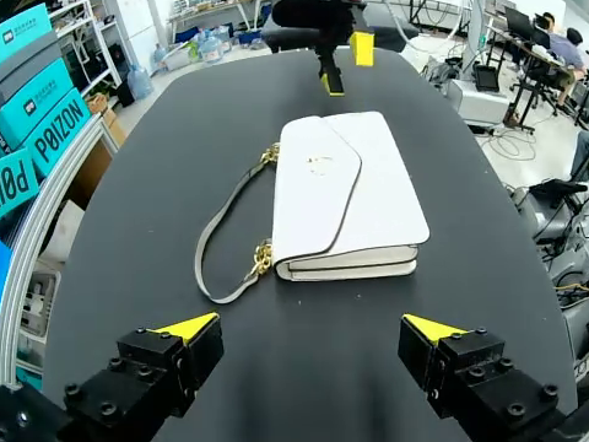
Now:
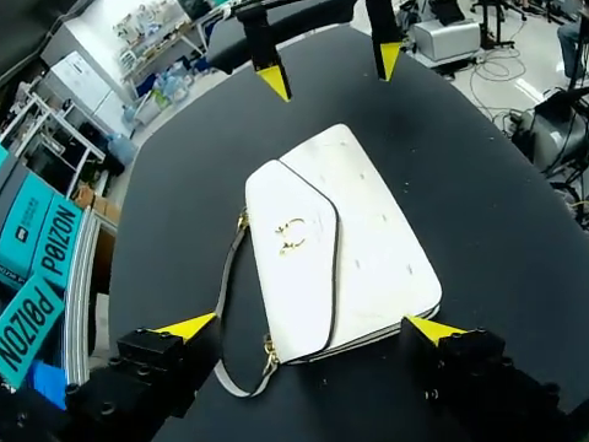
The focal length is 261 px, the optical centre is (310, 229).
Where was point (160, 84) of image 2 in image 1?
[199, 39]
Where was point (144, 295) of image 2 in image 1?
[138, 192]
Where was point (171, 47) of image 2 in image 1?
[224, 10]
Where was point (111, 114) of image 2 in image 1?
[143, 47]
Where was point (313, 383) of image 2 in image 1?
[288, 301]
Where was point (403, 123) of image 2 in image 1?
[420, 136]
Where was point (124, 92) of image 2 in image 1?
[163, 32]
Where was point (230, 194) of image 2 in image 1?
[258, 135]
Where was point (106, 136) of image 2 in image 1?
[129, 65]
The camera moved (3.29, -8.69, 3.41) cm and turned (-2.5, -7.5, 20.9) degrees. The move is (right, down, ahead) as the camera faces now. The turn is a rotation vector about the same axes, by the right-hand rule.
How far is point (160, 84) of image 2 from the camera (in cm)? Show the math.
Match in image 1: (199, 39)
Lens distortion: too large to triangulate
Depth ~ 294.3 cm
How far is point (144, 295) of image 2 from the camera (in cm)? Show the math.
Match in image 1: (138, 192)
Lens distortion: too large to triangulate
Depth ~ 35.1 cm
